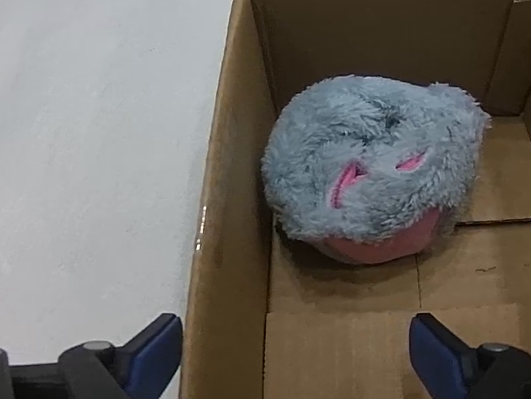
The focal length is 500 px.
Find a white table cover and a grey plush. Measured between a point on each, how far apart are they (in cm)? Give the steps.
White table cover: at (4, 134), depth ≈ 32.6 cm
Grey plush: at (373, 167), depth ≈ 18.8 cm
Difference across the image ≈ 25.2 cm
Depth difference = 32.6 - 18.8 = 13.8 cm
Total distance = √(difference across the image² + depth difference²) = √(25.2² + 13.8²) = 28.7 cm
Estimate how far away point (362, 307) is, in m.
0.223
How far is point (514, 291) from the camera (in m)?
0.216
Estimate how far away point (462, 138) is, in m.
0.189
